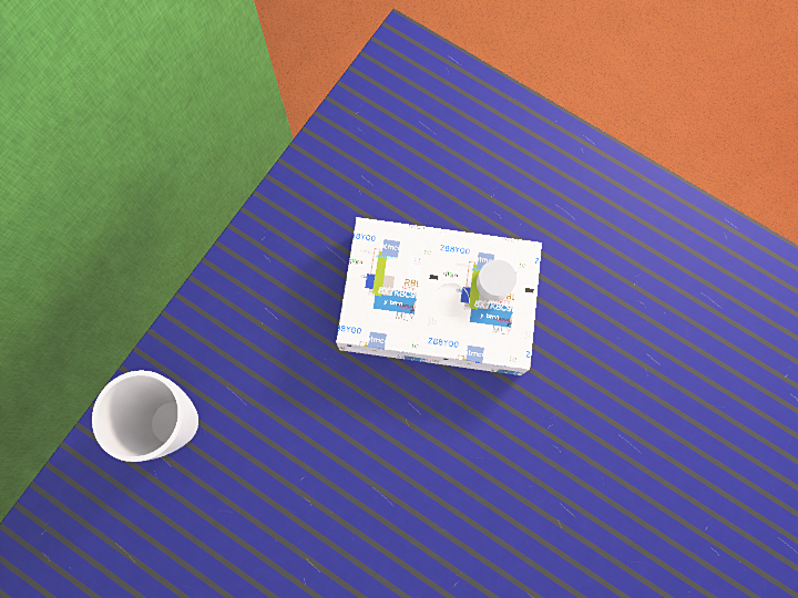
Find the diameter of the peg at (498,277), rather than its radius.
approx. 38 millimeters
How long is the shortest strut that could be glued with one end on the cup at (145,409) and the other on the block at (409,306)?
approx. 153 millimeters
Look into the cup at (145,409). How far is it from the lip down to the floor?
approx. 106 millimeters
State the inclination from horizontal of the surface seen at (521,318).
approx. 0 degrees
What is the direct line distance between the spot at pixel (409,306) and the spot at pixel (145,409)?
approx. 289 millimeters
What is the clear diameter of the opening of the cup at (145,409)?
approx. 72 millimeters
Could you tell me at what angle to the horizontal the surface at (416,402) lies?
approx. 0 degrees
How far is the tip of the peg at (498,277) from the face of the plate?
approx. 23 millimeters
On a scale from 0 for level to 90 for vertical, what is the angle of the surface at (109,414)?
approx. 85 degrees
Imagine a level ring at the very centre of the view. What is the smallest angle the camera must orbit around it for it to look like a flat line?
approx. 76 degrees
